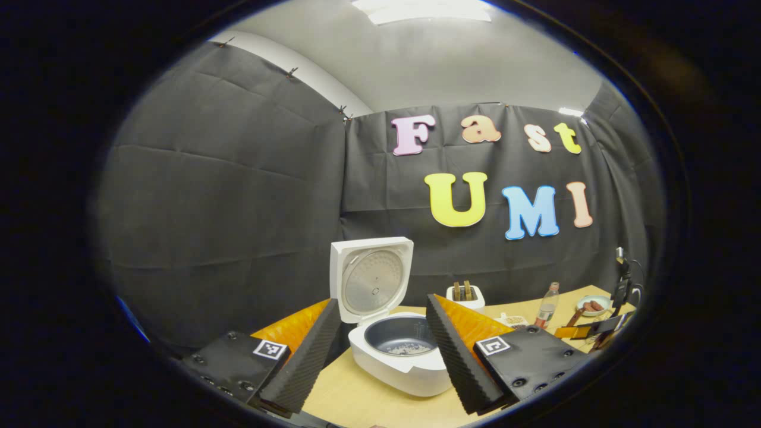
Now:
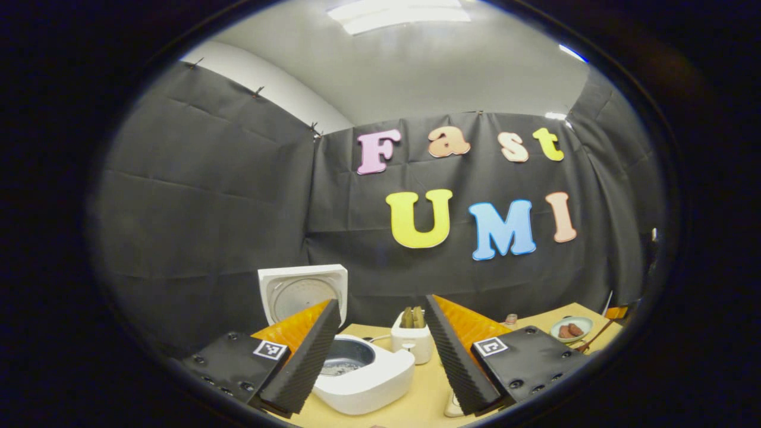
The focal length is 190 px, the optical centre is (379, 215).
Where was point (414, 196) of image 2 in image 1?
[451, 177]
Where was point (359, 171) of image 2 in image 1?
[395, 152]
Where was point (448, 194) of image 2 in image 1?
[483, 176]
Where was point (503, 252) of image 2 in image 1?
[531, 233]
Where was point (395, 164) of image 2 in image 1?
[431, 147]
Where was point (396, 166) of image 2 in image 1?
[432, 148]
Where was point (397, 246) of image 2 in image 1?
[435, 225]
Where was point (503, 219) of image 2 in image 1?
[531, 202]
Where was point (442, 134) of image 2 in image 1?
[474, 122]
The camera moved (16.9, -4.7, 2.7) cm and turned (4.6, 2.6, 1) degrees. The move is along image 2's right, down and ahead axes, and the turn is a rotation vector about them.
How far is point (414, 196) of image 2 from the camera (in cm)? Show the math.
Match in image 1: (451, 177)
Lens distortion: too large to triangulate
Depth by eye ~ 98.3 cm
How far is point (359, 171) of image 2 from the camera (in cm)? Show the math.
Match in image 1: (395, 152)
Lens distortion: too large to triangulate
Depth by eye ~ 116.7 cm
